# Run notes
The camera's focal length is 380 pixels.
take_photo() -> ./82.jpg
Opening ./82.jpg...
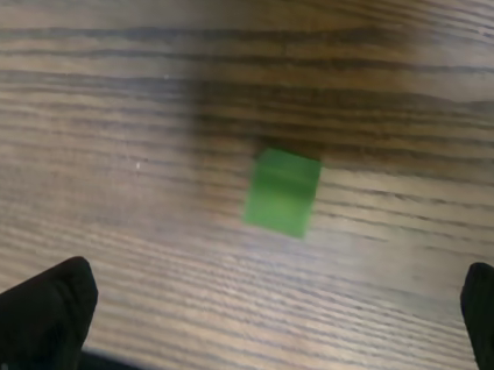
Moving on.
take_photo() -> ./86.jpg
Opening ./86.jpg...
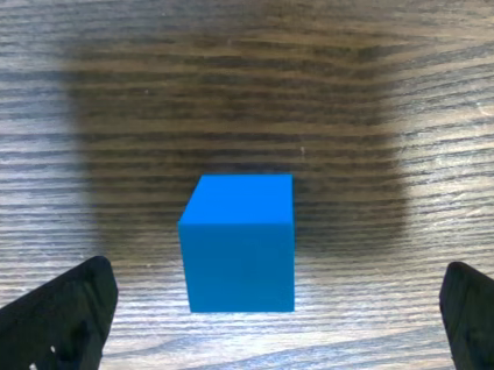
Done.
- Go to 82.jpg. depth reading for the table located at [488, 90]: 14.9 cm
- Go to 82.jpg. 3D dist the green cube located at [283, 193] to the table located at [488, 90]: 9.0 cm
